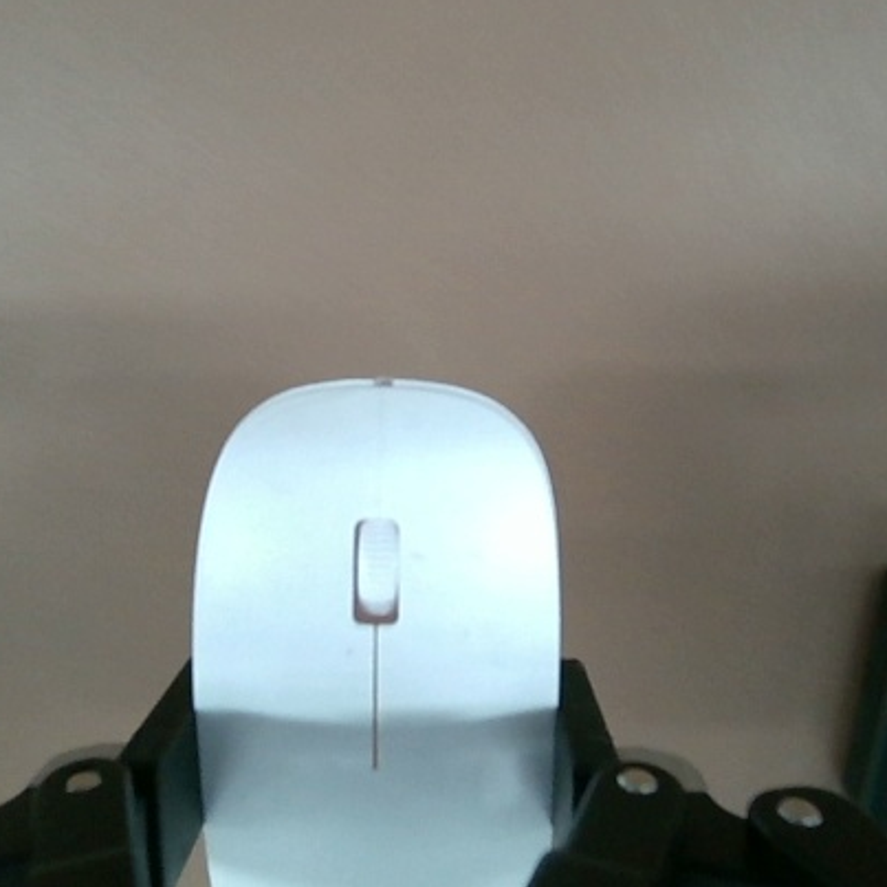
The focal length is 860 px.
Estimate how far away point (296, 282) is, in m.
0.255
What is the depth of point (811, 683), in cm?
26.8
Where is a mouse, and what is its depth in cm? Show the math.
Location: (377, 639)
Endpoints: (192, 651), (557, 651)
Span in the image = 557 - 192 = 365 px
True span ≈ 5.7 cm
Distance = focal length · true span / span in the image = 860 · 5.7 / 365 = 13.4 cm
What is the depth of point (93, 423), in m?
0.268
